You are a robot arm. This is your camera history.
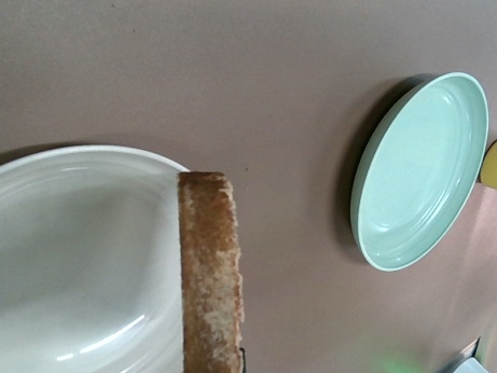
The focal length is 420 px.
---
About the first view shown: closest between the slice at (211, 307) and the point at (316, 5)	The slice at (211, 307).
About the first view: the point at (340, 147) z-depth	35.3 cm.
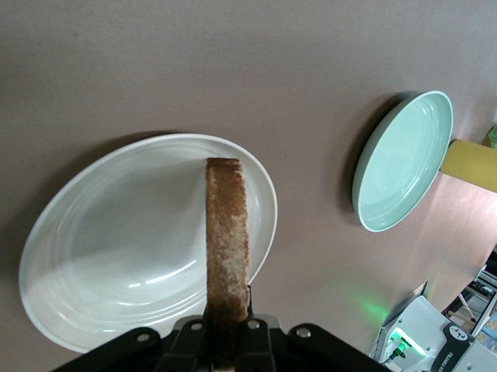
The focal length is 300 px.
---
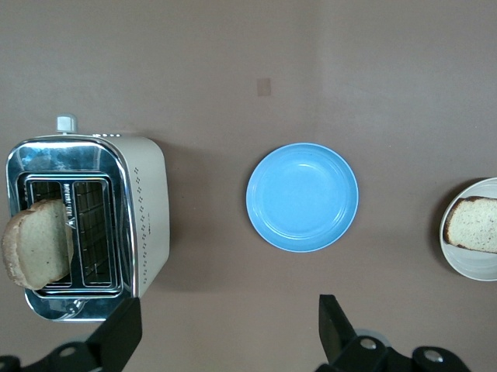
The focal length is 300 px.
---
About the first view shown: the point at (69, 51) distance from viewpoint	21.0 cm.
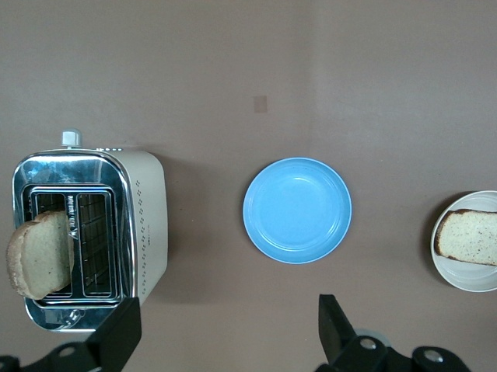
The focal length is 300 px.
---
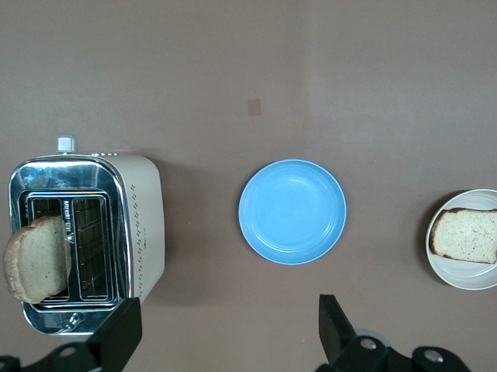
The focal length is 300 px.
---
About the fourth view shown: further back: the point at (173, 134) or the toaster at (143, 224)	The point at (173, 134).
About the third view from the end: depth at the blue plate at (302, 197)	54.7 cm.
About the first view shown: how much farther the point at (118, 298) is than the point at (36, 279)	3.5 cm.
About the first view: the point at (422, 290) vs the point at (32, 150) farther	The point at (422, 290).
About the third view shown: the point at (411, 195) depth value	55.4 cm.
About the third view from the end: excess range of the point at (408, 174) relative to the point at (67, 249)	16.7 cm.
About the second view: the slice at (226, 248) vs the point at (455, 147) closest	The slice at (226, 248).
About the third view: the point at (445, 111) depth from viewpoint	52.8 cm.
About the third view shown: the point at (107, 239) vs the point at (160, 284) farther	The point at (160, 284).
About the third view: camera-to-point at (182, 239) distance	56.9 cm.
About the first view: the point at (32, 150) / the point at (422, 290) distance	50.9 cm.
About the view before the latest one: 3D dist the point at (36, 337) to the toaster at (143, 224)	40.8 cm.
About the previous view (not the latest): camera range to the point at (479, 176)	56.5 cm.
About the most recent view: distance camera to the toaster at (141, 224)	43.5 cm.
